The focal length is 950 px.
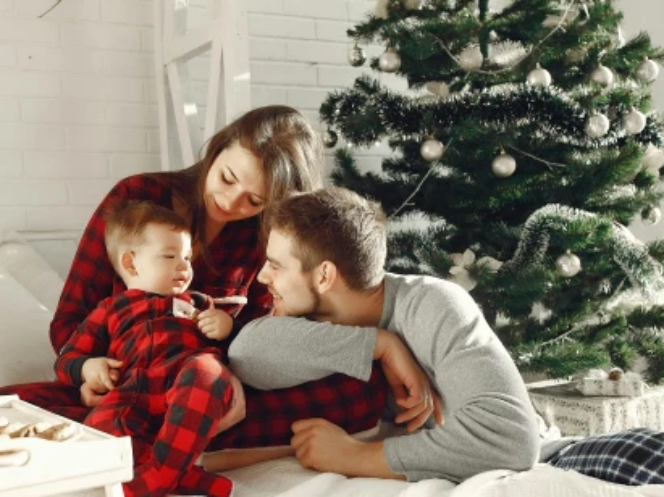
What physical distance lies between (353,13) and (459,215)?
1278 millimetres

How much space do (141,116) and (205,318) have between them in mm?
1639

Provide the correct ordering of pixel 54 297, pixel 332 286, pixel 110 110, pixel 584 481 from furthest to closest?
pixel 110 110 → pixel 54 297 → pixel 332 286 → pixel 584 481

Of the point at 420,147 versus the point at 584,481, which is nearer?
the point at 584,481

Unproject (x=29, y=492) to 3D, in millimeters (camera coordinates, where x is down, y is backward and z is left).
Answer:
(301, -1125, 371)

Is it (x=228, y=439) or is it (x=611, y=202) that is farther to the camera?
(x=611, y=202)

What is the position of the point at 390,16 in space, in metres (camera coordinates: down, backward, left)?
(-0.69, -2.87, -0.17)

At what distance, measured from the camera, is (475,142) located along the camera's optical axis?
278cm

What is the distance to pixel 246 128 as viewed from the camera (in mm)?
2181

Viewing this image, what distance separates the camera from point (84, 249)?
226 centimetres

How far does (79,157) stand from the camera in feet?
10.6

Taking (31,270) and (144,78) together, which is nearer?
(31,270)

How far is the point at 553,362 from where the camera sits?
269cm

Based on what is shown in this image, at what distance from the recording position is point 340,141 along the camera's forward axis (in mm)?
3688

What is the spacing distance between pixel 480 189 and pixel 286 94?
1.09 metres

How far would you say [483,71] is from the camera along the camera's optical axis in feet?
9.26

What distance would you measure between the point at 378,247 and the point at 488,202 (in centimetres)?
104

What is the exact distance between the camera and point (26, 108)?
10.2 feet

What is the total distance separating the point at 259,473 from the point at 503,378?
50cm

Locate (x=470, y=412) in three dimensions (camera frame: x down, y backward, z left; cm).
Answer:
(29, -169, -24)

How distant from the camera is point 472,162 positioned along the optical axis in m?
2.83

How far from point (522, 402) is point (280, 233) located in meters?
0.55

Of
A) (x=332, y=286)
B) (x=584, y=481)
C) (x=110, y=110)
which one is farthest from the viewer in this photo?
(x=110, y=110)
